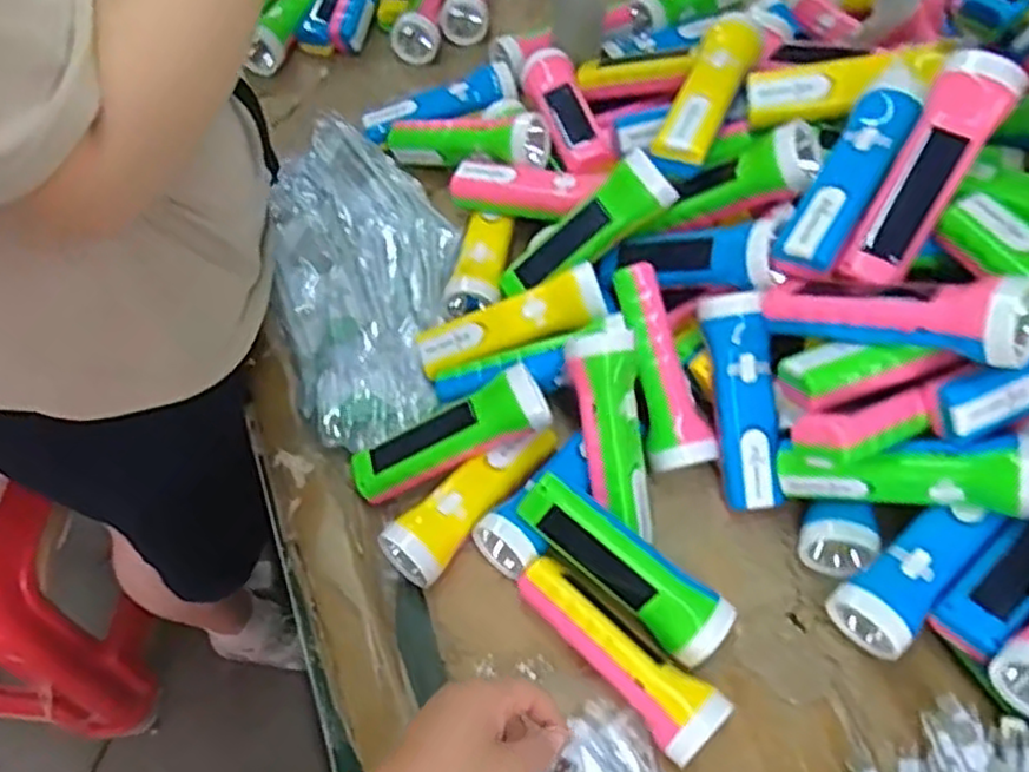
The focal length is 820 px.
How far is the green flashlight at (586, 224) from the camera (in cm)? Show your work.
Opposite edges: (500, 285), (665, 170)
Real span ≈ 16.8 cm
Span in pixels = sqrt((665 - 500)^2 + (285 - 170)^2) = 201 px
Distance from the camera = focal length * real span / span in pixels = 820 * 16.8 / 201 = 68.5 cm
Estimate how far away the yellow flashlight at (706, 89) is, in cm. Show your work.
Opposite edges: (746, 20), (663, 173)
Real span ≈ 14.6 cm
Span in pixels = sqrt((746 - 663)^2 + (173 - 20)^2) = 174 px
Distance from the camera = focal length * real span / span in pixels = 820 * 14.6 / 174 = 68.8 cm
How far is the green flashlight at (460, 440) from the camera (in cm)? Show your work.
Opposite edges: (357, 493), (542, 389)
Real span ≈ 16.5 cm
Span in pixels = sqrt((542 - 357)^2 + (493 - 389)^2) = 212 px
Distance from the camera = focal length * real span / span in pixels = 820 * 16.5 / 212 = 63.8 cm
